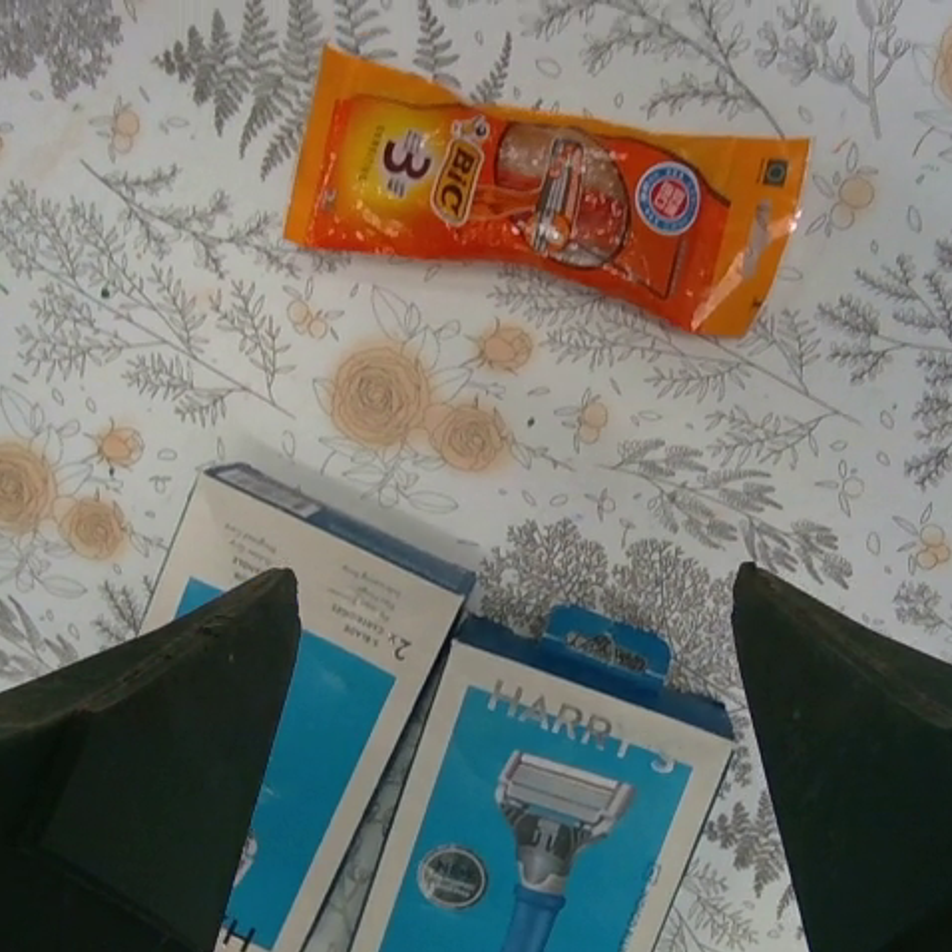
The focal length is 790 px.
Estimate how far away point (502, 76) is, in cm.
30.4
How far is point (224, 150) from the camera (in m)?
0.318
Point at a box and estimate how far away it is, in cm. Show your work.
Position in the image: (564, 781)
Edge pixels: (414, 765), (688, 856)
Size in the image = sqrt((688 - 414)^2 + (856 - 765)^2) = 289 px
Physical size: about 11.0 cm
Depth = focal length * physical size / size in the image = 790 * 11.0 / 289 = 30.1 cm
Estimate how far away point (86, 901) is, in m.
0.077
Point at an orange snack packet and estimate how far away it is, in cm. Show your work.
Position in the image: (656, 220)
Edge pixels: (300, 149), (785, 243)
Size in the image = sqrt((785 - 300)^2 + (243 - 149)^2) = 494 px
Physical size: about 18.4 cm
Depth = focal length * physical size / size in the image = 790 * 18.4 / 494 = 29.4 cm
